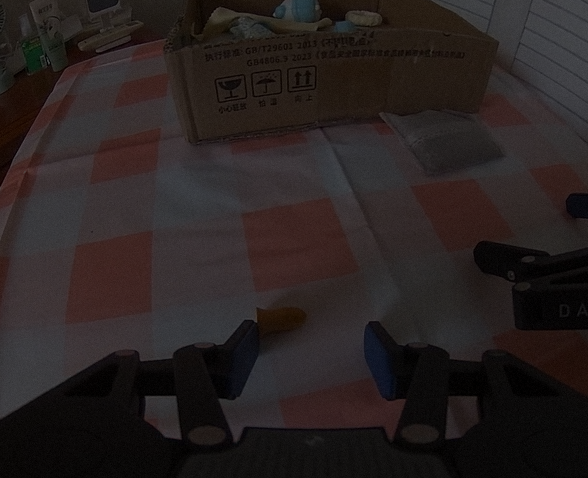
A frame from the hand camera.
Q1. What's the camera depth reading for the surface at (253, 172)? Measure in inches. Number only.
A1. 9.2

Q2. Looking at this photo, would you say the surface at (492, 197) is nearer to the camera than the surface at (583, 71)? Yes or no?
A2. Yes

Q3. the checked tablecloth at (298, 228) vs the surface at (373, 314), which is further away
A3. checked tablecloth at (298, 228)

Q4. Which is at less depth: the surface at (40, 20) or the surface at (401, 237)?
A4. surface at (401, 237)

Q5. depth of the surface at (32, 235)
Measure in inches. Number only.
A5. 7.9

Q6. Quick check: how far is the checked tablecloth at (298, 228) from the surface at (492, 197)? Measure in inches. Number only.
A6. 5.3

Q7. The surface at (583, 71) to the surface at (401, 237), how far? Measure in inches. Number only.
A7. 14.5

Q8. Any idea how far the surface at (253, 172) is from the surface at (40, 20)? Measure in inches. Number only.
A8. 22.2

